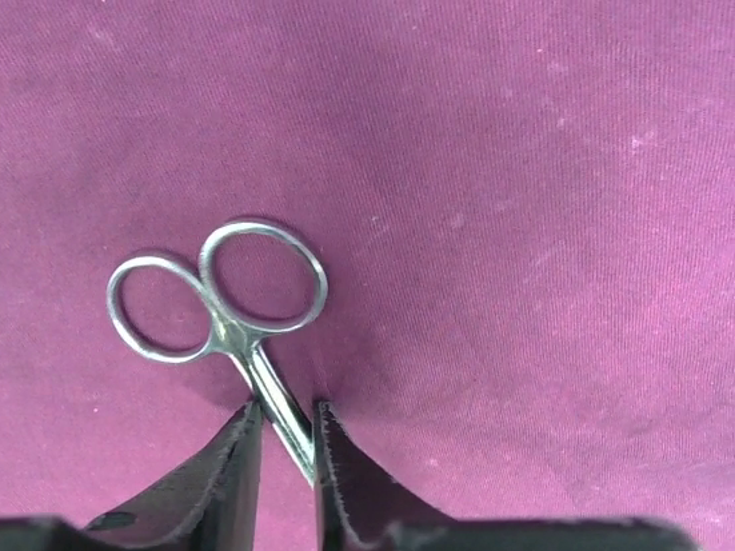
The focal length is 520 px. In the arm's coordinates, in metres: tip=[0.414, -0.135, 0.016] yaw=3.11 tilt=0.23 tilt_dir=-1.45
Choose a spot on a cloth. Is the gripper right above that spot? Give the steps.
Cloth: at (504, 174)
Spot straight below the gripper: (287, 410)
Gap right in the image ≈ 0.046 m
Gap up in the image ≈ 0.070 m
Image right, in the arm's axes = (cos(yaw), sin(yaw)) = (cos(3.11), sin(3.11)) = (-1.000, 0.032)
Image up, in the arm's axes = (-sin(yaw), cos(yaw)) = (-0.032, -1.000)
Move = gap right * image right + gap up * image up = 0.046 * (-1.000, 0.032) + 0.070 * (-0.032, -1.000) = (-0.048, -0.069) m
New position = tip + move = (0.414, -0.135) + (-0.048, -0.069) = (0.366, -0.204) m
Length of the move = sqrt((-0.048)^2 + (-0.069)^2) = 0.084 m
Lined up (within 0.02 m)? 0.084 >= 0.02, so no
